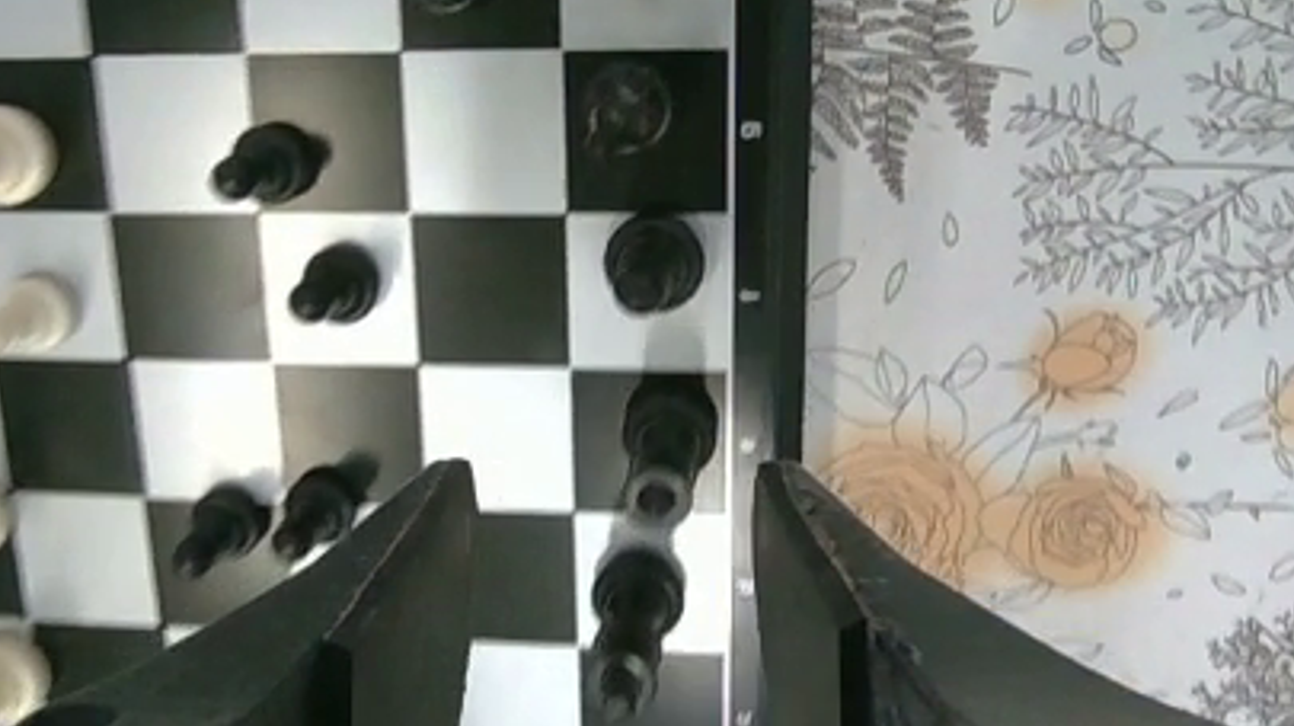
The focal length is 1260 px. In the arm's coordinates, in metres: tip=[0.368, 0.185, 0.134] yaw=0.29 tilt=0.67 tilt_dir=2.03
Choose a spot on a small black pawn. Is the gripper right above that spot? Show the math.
Small black pawn: at (340, 283)
Spot straight below the gripper: (683, 325)
Gap right in the image ≈ -0.066 m
Gap up in the image ≈ 0.009 m
Image right, in the arm's axes = (cos(yaw), sin(yaw)) = (cos(0.29), sin(0.29)) = (0.958, 0.286)
Image up, in the arm's axes = (-sin(yaw), cos(yaw)) = (-0.286, 0.958)
Move = gap right * image right + gap up * image up = -0.066 * (0.958, 0.286) + 0.009 * (-0.286, 0.958) = (-0.066, -0.010) m
New position = tip + move = (0.368, 0.185) + (-0.066, -0.010) = (0.302, 0.175) m
Distance to move = sqrt((-0.066)^2 + (-0.010)^2) = 0.067 m
Lined up (within 0.02 m)? 0.067 >= 0.02, so no
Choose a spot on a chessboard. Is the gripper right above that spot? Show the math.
Chessboard: at (512, 209)
Spot straight below the gripper: (683, 325)
Gap right in the image ≈ -0.033 m
Gap up in the image ≈ 0.023 m
Image right, in the arm's axes = (cos(yaw), sin(yaw)) = (cos(0.29), sin(0.29)) = (0.958, 0.286)
Image up, in the arm's axes = (-sin(yaw), cos(yaw)) = (-0.286, 0.958)
Move = gap right * image right + gap up * image up = -0.033 * (0.958, 0.286) + 0.023 * (-0.286, 0.958) = (-0.038, 0.013) m
New position = tip + move = (0.368, 0.185) + (-0.038, 0.013) = (0.330, 0.198) m
Distance to move = sqrt((-0.038)^2 + 0.013^2) = 0.040 m
Lined up (within 0.02 m)? 0.040 >= 0.02, so no
